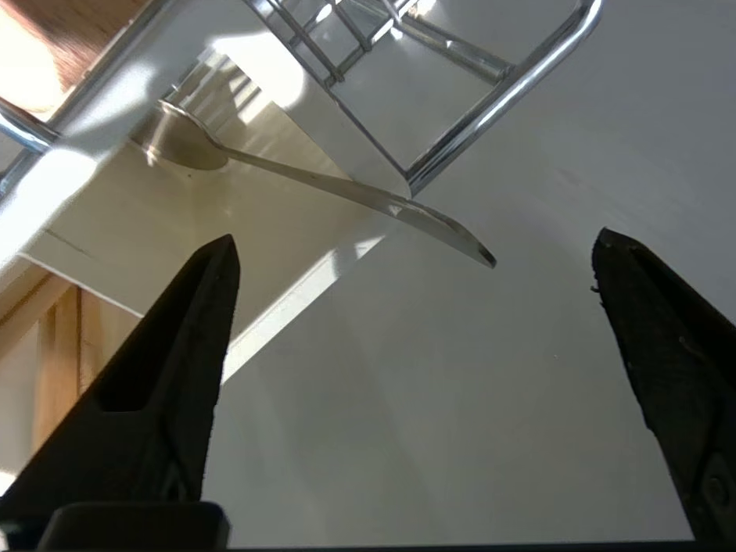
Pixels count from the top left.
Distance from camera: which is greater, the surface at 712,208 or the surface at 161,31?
the surface at 712,208
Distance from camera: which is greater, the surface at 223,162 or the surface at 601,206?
the surface at 223,162
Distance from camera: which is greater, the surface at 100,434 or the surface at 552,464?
the surface at 552,464
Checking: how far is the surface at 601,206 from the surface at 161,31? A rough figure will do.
130 mm
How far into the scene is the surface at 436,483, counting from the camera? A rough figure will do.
149 mm
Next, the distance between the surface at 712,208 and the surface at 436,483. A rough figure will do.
110 mm
